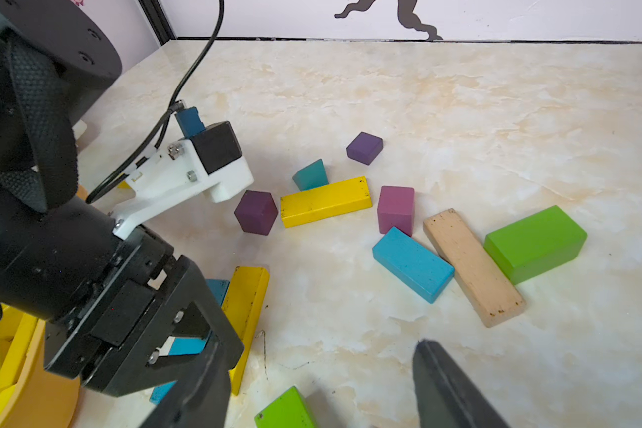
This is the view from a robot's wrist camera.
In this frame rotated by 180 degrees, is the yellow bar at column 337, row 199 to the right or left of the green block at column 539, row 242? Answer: right
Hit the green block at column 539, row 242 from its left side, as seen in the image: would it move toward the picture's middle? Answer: no
